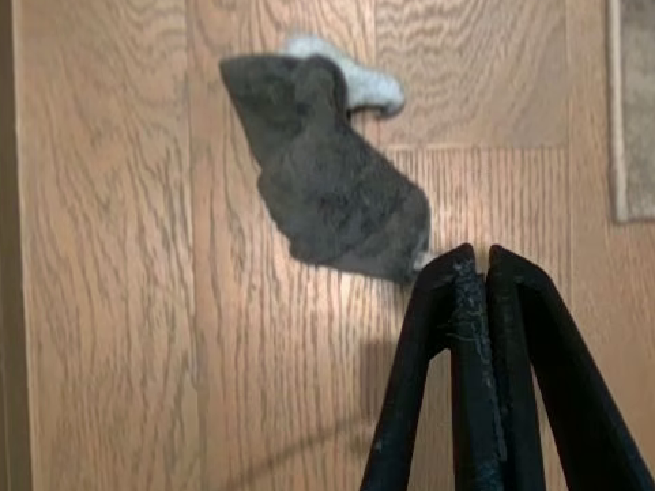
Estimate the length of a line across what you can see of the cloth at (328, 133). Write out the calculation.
True size ~ 16.5 cm
Edges: (296, 34), (375, 278)
Apparent size = sqrt((375 - 296)**2 + (278 - 34)**2) = 256 px
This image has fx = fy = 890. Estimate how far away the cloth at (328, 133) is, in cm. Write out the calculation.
Depth = focal length * true size / apparent size = 890 * 16.5 / 256 = 57.4 cm
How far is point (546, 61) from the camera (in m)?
0.593
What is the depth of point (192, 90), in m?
0.595
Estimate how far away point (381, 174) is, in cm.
55.5
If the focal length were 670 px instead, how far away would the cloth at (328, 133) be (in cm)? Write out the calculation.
Depth = focal length * true size / apparent size = 670 * 16.5 / 256 = 43.2 cm
